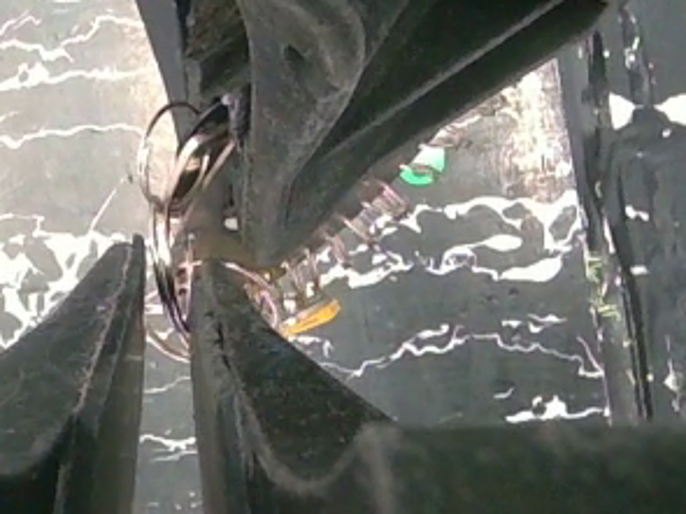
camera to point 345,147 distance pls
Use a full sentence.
Point 345,147 has a depth from the camera of 15.3 centimetres.
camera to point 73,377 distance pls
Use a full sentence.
Point 73,377 has a depth from the camera of 8.9 centimetres.
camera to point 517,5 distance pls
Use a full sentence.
Point 517,5 has a depth from the camera of 13.4 centimetres.
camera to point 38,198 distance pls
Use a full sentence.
Point 38,198 has a depth from the camera of 43.4 centimetres.
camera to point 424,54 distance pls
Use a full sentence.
Point 424,54 has a depth from the camera of 14.1 centimetres.
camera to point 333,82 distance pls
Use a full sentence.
Point 333,82 has a depth from the camera of 10.5 centimetres.
